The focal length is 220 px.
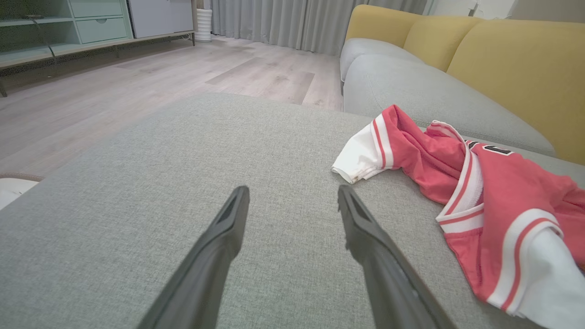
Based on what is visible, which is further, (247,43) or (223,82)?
(247,43)

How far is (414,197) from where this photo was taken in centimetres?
24.7

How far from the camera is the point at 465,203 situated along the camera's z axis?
0.681ft

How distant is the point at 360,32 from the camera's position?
242.8 cm

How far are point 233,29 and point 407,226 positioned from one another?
4.086 meters

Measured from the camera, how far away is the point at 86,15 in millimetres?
1357

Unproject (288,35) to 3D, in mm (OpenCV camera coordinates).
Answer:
(-74, -2117, 3332)

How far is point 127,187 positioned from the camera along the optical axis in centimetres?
21.9

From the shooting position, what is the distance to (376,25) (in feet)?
7.714

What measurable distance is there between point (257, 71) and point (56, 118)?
1.487 m

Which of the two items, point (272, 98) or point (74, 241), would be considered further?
point (272, 98)

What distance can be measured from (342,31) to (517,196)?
371.5 centimetres

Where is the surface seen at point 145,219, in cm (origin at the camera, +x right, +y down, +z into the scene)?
(-13.0, 3.9, 19.3)

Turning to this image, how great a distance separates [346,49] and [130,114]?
1.824 metres

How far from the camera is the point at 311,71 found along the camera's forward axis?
231.4 cm

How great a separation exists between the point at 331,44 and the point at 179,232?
12.386 feet

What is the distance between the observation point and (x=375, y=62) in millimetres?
1119

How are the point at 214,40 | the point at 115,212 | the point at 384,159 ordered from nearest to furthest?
the point at 115,212, the point at 384,159, the point at 214,40

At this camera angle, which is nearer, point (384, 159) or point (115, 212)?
point (115, 212)

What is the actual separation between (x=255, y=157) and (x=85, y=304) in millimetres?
195

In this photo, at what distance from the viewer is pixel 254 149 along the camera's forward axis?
0.286 m

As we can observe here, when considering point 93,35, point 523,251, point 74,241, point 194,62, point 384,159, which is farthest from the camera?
point 194,62

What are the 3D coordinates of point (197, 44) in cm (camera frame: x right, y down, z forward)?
(-116.8, -160.4, 268.2)
